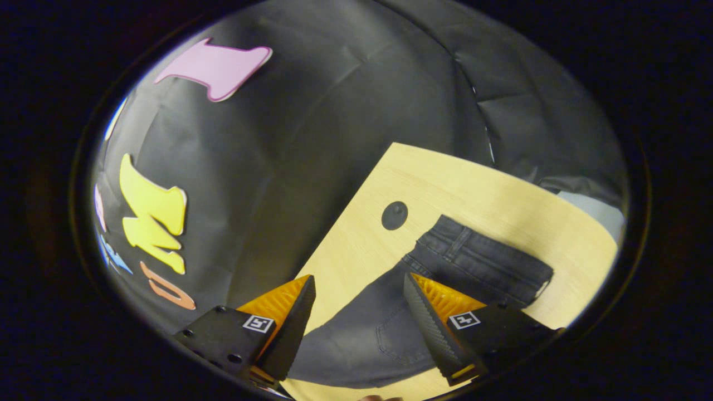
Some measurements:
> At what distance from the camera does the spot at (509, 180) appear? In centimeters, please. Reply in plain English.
From the lens, the spot at (509, 180) is about 18.0 centimeters away.
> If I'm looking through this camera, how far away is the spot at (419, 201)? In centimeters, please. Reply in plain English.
Relative to the camera, the spot at (419, 201) sits at a depth of 29.9 centimeters.
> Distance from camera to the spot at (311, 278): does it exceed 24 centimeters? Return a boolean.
False
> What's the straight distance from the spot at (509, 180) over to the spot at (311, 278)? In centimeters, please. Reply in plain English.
As the crow flies, the spot at (509, 180) to the spot at (311, 278) is 27.7 centimeters.
